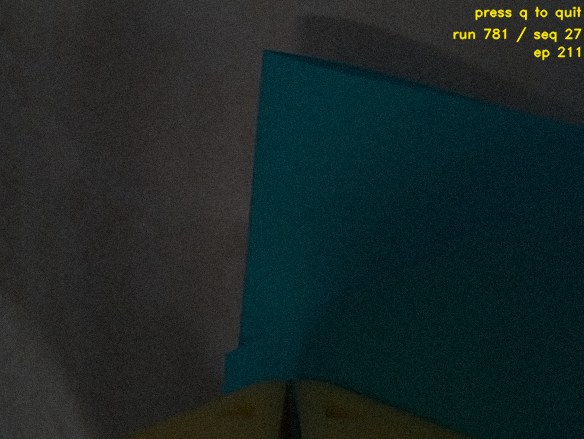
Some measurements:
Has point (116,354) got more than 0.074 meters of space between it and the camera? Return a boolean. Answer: True
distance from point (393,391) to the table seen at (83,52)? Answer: Approximately 0.133 meters
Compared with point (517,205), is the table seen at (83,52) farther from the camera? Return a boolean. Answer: True
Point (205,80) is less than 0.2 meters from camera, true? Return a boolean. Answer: True
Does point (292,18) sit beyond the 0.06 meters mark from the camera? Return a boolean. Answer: True
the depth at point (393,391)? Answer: Approximately 0.078 meters
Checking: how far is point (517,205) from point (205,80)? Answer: Approximately 0.072 meters
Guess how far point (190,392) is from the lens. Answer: Approximately 0.138 meters
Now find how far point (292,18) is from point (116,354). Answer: Approximately 0.118 meters
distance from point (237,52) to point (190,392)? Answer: Approximately 0.080 meters
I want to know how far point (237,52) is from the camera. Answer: Approximately 0.106 meters
